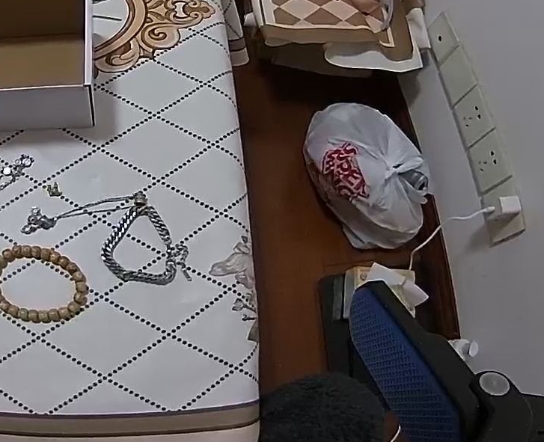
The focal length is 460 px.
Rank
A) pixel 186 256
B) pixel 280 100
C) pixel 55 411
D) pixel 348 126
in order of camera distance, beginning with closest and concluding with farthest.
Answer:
1. pixel 55 411
2. pixel 186 256
3. pixel 348 126
4. pixel 280 100

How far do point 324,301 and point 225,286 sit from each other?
51.0cm

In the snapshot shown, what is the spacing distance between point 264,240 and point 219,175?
473mm

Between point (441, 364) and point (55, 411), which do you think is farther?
point (55, 411)

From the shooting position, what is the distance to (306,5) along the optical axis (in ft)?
2.74

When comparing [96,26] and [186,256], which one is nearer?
[186,256]

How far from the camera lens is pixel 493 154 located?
29.86 inches

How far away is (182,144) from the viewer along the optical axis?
423 mm

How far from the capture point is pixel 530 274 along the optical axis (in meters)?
0.69

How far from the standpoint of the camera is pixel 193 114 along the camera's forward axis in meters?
0.44

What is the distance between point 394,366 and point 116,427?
0.31 meters

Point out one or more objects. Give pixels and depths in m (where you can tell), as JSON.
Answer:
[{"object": "thick silver chain bracelet", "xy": [141, 245]}, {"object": "patterned table", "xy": [160, 354], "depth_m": 0.361}, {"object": "power strip", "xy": [475, 122], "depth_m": 0.792}, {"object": "silver necklace", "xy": [78, 215]}, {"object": "wooden bead bracelet", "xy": [34, 286]}, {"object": "white plastic bag", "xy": [370, 182], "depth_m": 0.792}]

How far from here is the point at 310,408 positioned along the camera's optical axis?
39.7 centimetres

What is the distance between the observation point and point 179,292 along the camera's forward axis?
1.252 ft

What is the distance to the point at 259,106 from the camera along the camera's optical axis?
97.9 cm

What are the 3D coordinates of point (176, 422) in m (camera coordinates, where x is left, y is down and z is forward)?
(0.069, 0.168, 0.351)

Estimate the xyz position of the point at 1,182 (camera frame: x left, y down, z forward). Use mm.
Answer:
(239, -30, 360)

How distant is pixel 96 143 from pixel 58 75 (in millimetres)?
86
